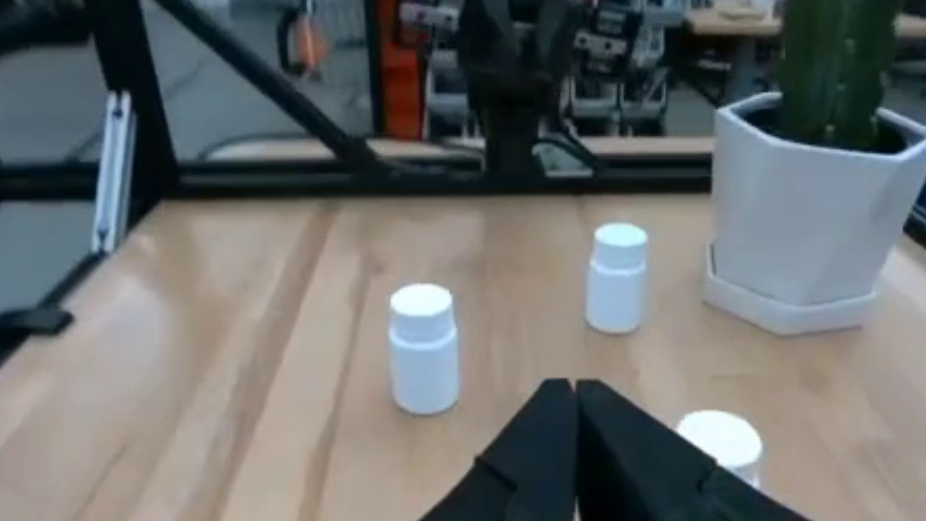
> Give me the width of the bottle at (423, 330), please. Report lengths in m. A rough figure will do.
Around 0.04 meters across.
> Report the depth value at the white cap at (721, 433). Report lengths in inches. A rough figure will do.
Somewhere near 12 inches.
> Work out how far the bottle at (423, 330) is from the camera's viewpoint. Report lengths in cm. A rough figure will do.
Approximately 38 centimeters.
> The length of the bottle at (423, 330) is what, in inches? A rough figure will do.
Probably 3 inches.
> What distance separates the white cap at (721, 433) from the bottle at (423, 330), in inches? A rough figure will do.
It comes to 7 inches.
